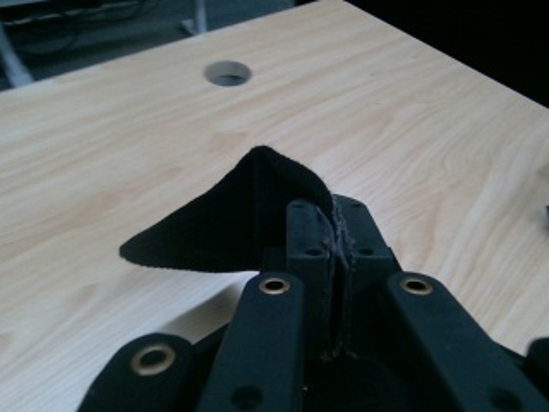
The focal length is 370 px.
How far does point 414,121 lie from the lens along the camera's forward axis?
36.3cm

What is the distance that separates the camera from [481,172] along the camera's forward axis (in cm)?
32.2

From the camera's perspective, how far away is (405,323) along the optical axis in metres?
0.064

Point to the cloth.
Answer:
(223, 225)

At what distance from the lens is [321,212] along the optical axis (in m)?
0.111

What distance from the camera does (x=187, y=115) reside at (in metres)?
0.346

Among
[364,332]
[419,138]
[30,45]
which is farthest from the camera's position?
[30,45]

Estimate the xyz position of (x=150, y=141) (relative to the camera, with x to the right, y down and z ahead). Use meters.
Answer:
(-0.106, -0.055, 0.320)

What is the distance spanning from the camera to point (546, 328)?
0.762ft

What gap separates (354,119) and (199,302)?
22.8 centimetres

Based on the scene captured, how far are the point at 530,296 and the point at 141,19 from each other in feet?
6.439

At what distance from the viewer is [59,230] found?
0.849ft

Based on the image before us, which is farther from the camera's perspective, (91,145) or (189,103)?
(189,103)

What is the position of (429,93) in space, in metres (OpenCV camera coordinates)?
(0.168, -0.122, 0.396)

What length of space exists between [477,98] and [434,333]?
1.360 feet

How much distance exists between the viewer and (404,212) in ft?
0.943

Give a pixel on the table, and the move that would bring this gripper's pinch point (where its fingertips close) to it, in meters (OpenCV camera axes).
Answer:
[96,139], offset (-0.163, -0.063, 0.205)

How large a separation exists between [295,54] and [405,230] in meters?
0.260

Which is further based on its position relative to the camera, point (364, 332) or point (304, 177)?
point (304, 177)
